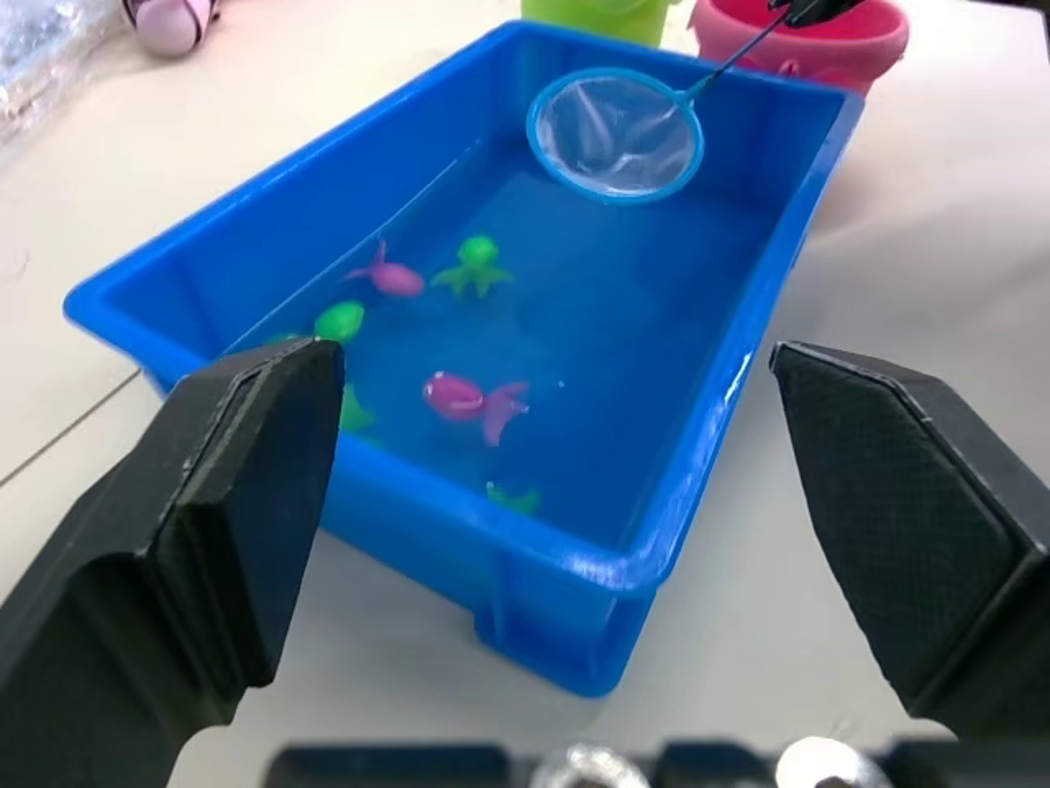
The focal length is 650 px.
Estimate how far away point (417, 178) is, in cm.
32.2
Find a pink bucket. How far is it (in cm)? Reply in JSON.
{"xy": [847, 50], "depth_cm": 33.6}
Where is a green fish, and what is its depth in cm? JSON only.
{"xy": [476, 270], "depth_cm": 30.3}
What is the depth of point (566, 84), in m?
0.263
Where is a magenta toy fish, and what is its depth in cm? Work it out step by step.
Position in the image: (450, 394)
Endpoints: (426, 403), (516, 415)
Span in the image = √((516 - 426)² + (415 - 403)²) = 91 px
True span ≈ 3.4 cm
Depth = focal length × true span / span in the image = 650 × 3.4 / 91 = 24.3 cm
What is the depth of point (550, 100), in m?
0.263
